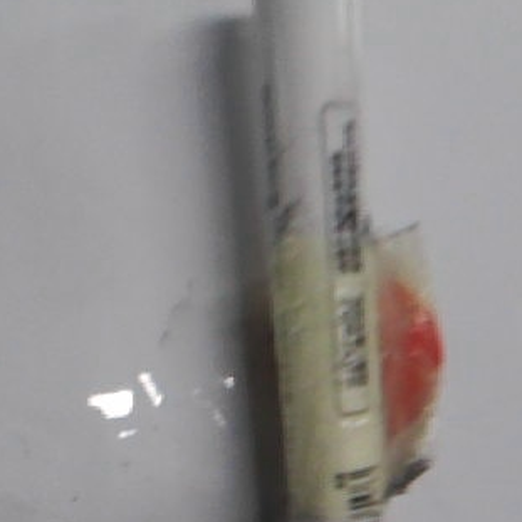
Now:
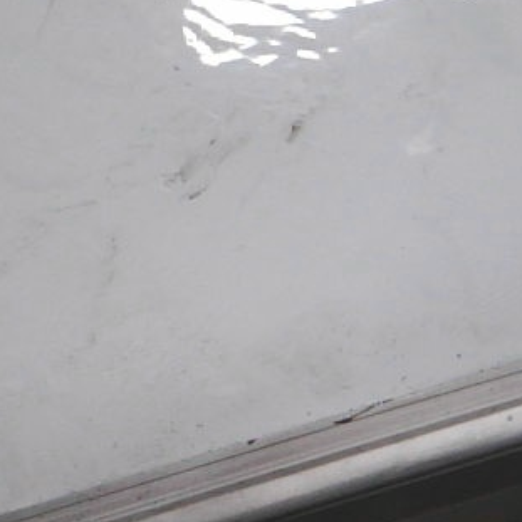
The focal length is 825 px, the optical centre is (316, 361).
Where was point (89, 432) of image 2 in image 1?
out of view
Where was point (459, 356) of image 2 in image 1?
out of view
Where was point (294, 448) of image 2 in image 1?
out of view
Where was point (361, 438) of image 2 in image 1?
out of view
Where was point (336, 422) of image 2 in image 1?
out of view
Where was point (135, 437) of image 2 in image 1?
out of view
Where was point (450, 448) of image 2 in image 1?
out of view
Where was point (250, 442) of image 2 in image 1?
out of view
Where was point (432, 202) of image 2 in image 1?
out of view
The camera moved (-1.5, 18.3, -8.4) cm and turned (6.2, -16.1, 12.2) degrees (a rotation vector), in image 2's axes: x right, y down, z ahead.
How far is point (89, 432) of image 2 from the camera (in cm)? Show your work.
In image 1: out of view, so can't triangulate
Depth by eye ~ 20.8 cm
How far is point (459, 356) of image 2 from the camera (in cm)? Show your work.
In image 1: out of view, so can't triangulate
Depth by eye ~ 21.4 cm
